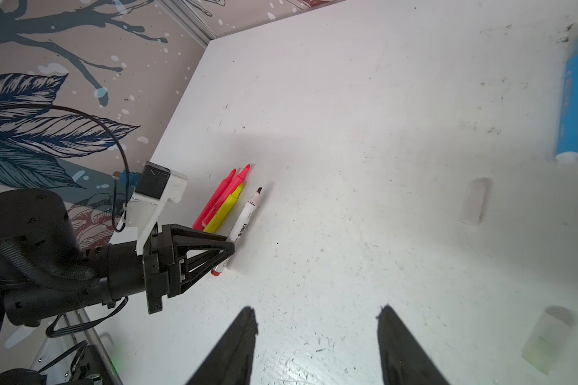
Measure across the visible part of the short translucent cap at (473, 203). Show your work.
True size ≈ 4.5 cm
Edges: (469, 224), (480, 177)
Size in pixels = sqrt((480 - 469)^2 + (224 - 177)^2) = 48 px
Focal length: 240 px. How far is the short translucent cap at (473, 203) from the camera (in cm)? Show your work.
Depth = focal length * true size / size in pixels = 240 * 4.5 / 48 = 22.5 cm
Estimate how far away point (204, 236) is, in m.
0.33
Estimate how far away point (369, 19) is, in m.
0.40
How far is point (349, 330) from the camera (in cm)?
24.6
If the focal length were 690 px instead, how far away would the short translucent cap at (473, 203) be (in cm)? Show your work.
Depth = focal length * true size / size in pixels = 690 * 4.5 / 48 = 64.7 cm
